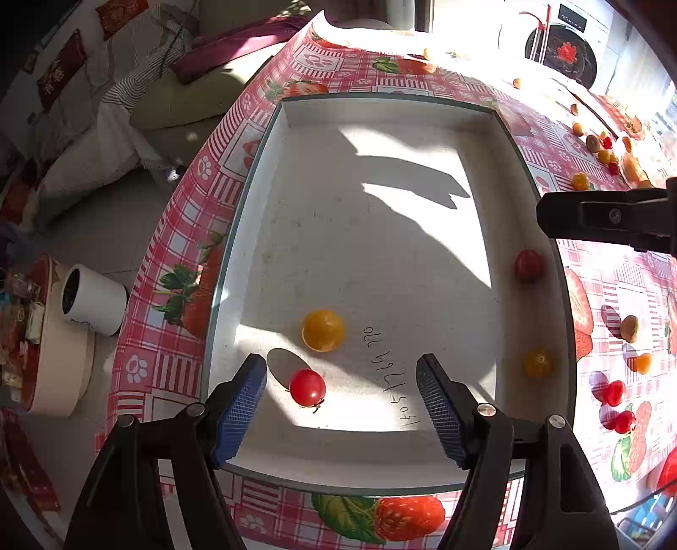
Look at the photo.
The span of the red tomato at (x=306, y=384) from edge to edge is 1.9 cm.
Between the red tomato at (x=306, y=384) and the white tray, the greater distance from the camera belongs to the white tray.
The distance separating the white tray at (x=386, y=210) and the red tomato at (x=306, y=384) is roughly 12.8 cm.
